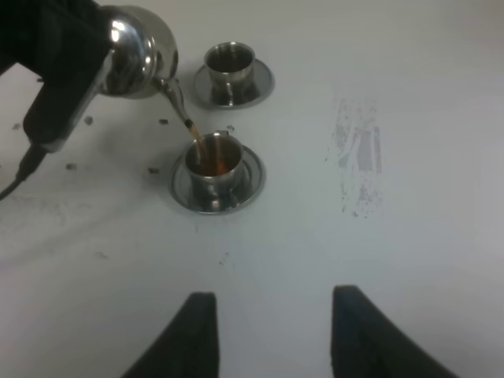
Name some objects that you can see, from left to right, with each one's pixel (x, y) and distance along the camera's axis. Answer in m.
1. stainless steel saucer: [180, 183], 0.468 m
2. stainless steel cup: [220, 146], 0.460 m
3. stainless steel cup: [230, 65], 0.559 m
4. stainless steel saucer: [263, 84], 0.561 m

